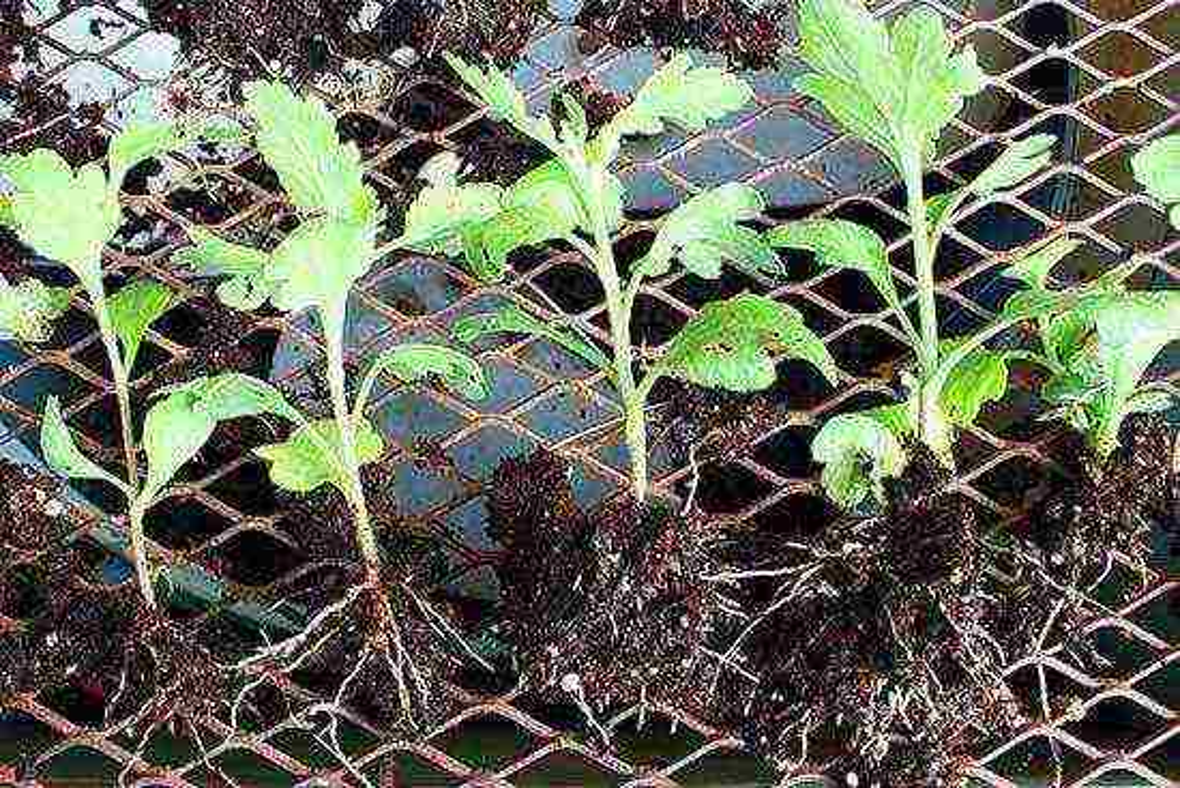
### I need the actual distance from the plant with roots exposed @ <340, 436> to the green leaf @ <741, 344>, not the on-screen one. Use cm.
7.0

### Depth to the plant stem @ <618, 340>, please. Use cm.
47.0

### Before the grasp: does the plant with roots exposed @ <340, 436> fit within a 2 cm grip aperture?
No.

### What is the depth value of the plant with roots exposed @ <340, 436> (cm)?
46.6

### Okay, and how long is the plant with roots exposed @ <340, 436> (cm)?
10.5

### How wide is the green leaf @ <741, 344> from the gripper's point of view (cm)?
1.6

